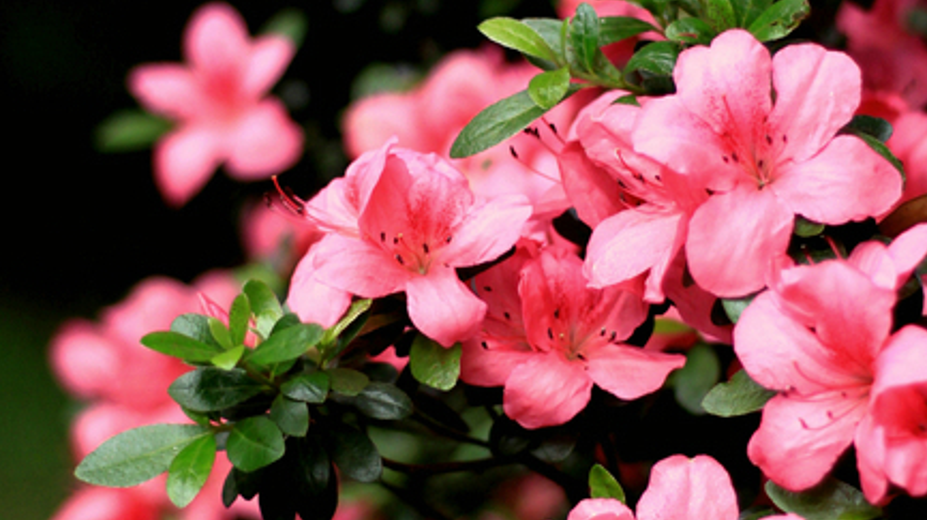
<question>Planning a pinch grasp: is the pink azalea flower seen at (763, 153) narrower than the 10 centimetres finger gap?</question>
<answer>yes</answer>
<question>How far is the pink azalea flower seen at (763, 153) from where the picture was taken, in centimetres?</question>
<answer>I'd estimate 44 centimetres.</answer>
